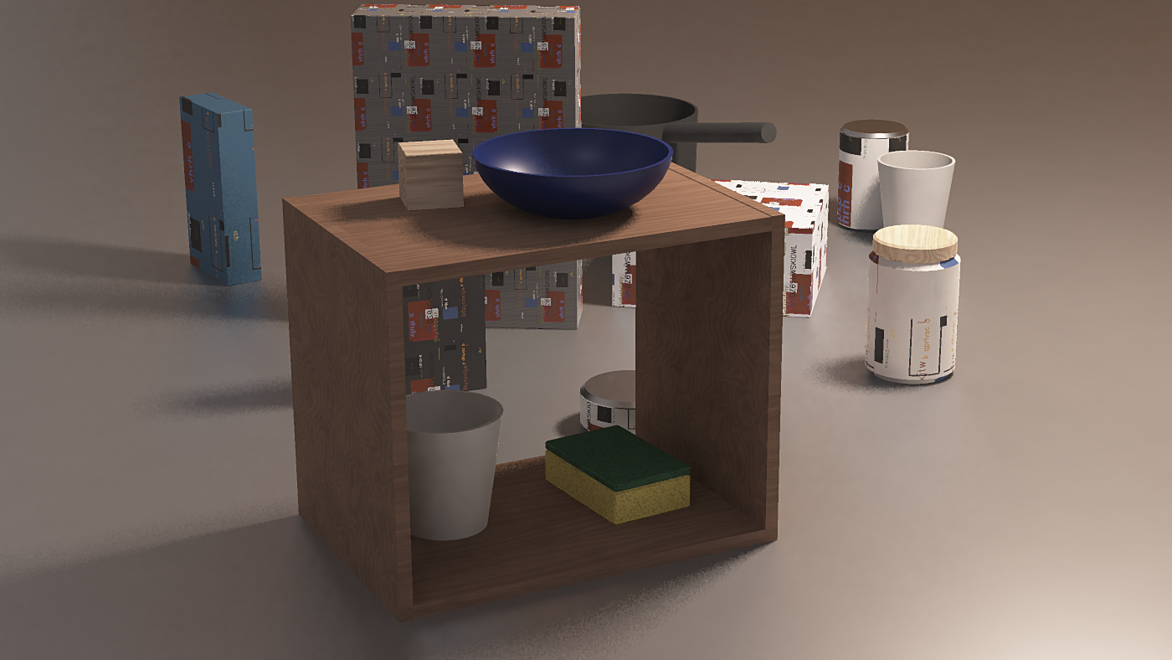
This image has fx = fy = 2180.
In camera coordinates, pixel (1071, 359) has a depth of 1.97 metres.
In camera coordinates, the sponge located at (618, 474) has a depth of 1.61 metres.
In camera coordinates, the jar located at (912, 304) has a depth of 1.88 metres.
